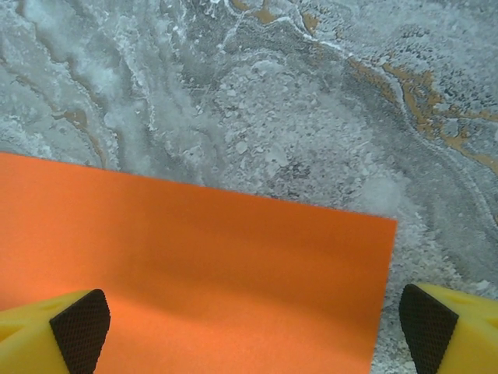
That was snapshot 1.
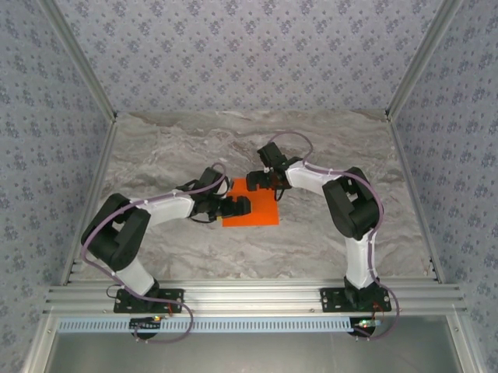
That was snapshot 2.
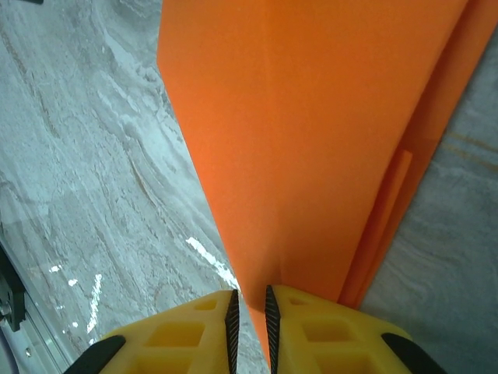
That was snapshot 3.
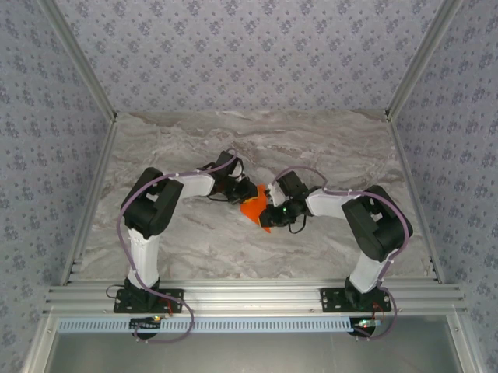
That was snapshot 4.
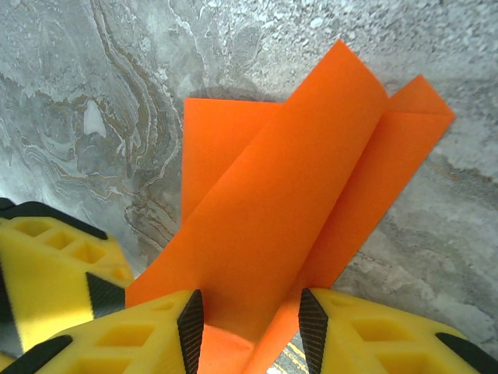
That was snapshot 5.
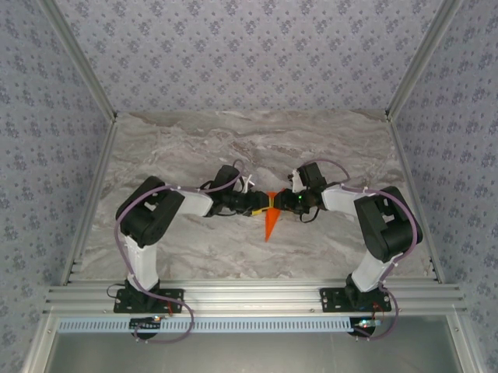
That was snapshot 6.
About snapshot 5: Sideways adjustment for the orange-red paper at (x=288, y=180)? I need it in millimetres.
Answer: 9 millimetres right.
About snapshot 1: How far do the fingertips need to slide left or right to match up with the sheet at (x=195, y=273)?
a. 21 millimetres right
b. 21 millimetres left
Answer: b. 21 millimetres left
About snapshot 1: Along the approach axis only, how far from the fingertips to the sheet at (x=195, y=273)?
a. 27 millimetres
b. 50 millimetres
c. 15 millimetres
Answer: c. 15 millimetres
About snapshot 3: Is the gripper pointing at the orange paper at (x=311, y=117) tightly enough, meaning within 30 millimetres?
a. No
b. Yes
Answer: a. No
